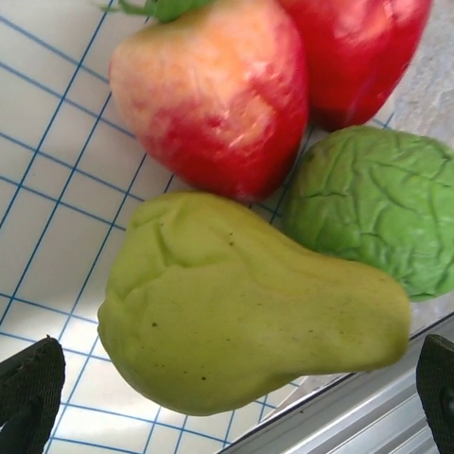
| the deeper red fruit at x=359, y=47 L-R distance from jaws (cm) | right: 4 |
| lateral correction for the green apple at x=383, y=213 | right |
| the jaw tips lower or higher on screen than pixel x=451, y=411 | higher |
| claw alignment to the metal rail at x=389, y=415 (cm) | right: 9; down: 13 |
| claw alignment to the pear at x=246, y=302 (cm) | right: 0; up: 2 |
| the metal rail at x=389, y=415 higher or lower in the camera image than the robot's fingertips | lower |
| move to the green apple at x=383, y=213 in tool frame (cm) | right: 4; up: 3; forward: 3 |
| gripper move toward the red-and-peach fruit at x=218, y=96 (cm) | left: 1; up: 6; forward: 3 |
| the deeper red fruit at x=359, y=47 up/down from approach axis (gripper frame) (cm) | up: 7 |
